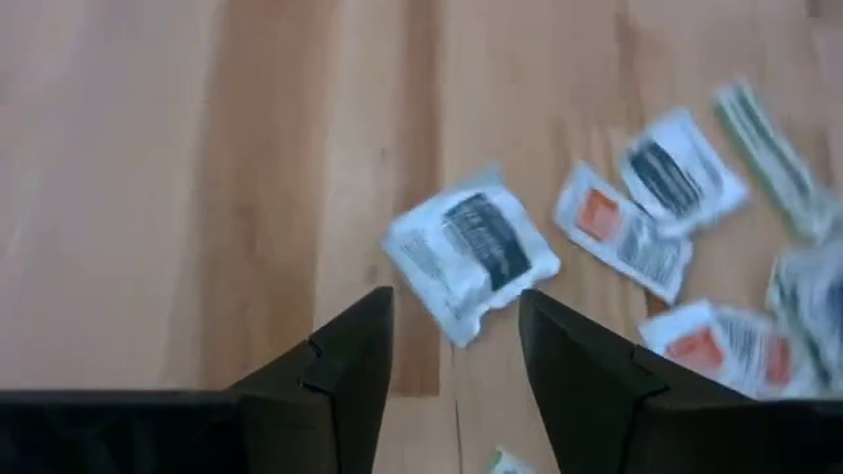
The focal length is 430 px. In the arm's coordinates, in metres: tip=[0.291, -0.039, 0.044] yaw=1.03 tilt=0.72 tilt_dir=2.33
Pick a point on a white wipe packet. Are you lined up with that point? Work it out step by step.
White wipe packet: at (466, 248)
Going straight down, the gripper lands at: (426, 335)
Error right in the image ≈ 0.015 m
Error up in the image ≈ 0.032 m
Image right, in the arm's axes = (cos(yaw), sin(yaw)) = (cos(1.03), sin(1.03)) = (0.515, 0.857)
Image up, in the arm's axes = (-sin(yaw), cos(yaw)) = (-0.857, 0.515)
Move = error right × image right + error up × image up = 0.015 × (0.515, 0.857) + 0.032 × (-0.857, 0.515) = (-0.020, 0.029) m
New position = tip + move = (0.291, -0.039) + (-0.020, 0.029) = (0.271, -0.010) m
Distance to move = √((-0.020)² + 0.029²) = 0.035 m
Lined up (within 0.02 m)? 0.035 ≥ 0.02, so no
